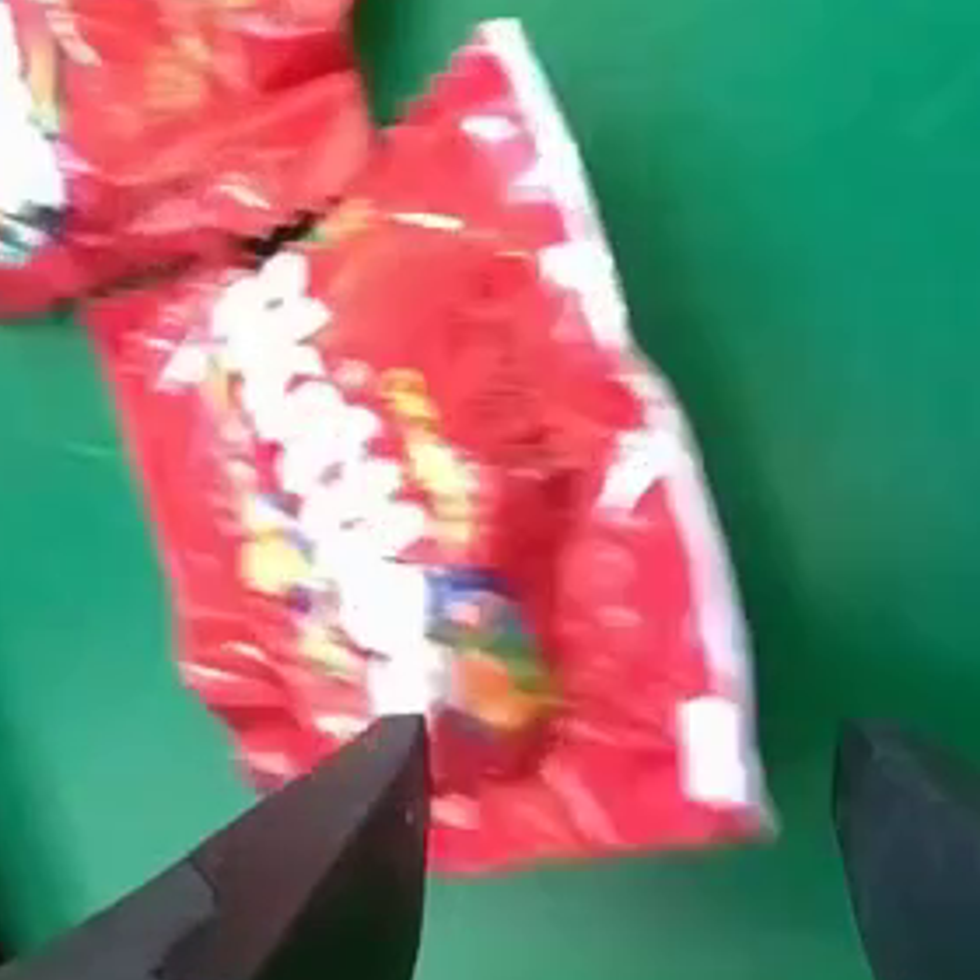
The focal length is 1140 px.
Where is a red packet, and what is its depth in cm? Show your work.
Pixel: (414, 456)
Endpoints: (334, 211), (530, 861)
Size in the image = √((530 − 334)² + (861 − 211)²) = 679 px
True size ≈ 7.4 cm
Depth = focal length × true size ÷ size in the image = 1140 × 7.4 ÷ 679 = 12.4 cm
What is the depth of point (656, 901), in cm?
12.9
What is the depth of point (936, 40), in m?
0.12
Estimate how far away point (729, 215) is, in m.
0.12
